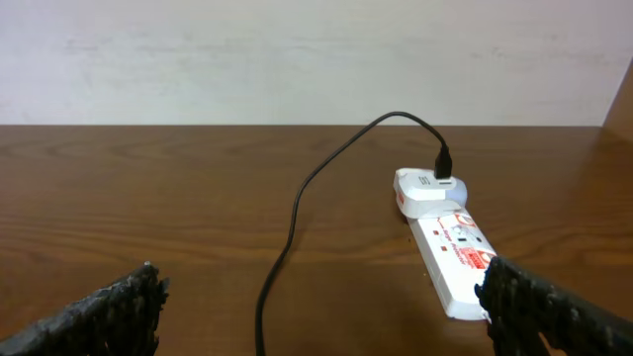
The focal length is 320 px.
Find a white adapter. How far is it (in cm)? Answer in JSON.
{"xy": [456, 248], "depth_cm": 30.0}
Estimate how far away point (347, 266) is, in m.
0.316
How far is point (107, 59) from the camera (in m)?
0.558
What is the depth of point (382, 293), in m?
0.290
